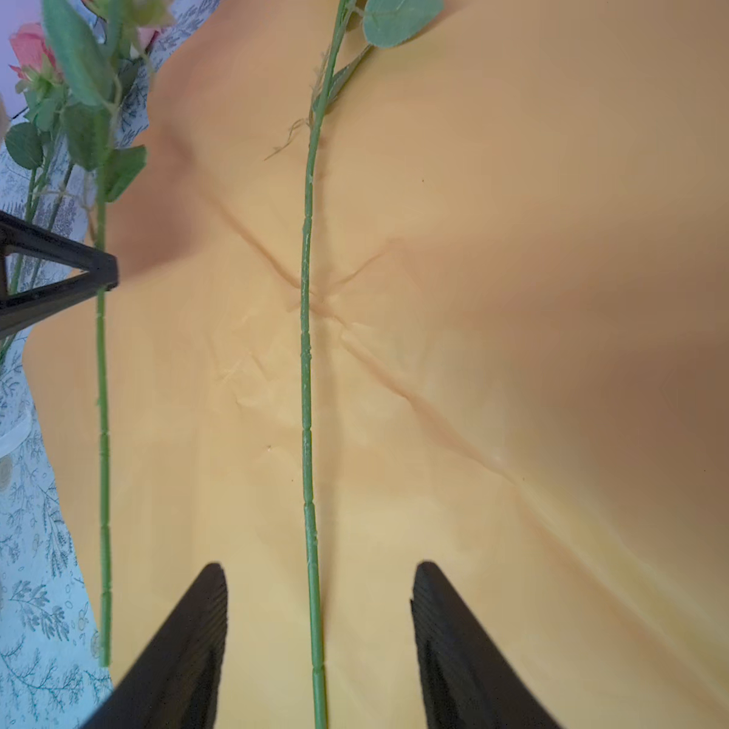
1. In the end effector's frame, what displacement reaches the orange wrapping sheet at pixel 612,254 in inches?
right by 5, up by 2, forward by 4
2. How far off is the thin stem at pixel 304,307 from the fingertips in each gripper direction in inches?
left by 0, up by 0, forward by 7
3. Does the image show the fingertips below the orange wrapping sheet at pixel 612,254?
yes
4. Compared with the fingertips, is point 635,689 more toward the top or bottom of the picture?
bottom
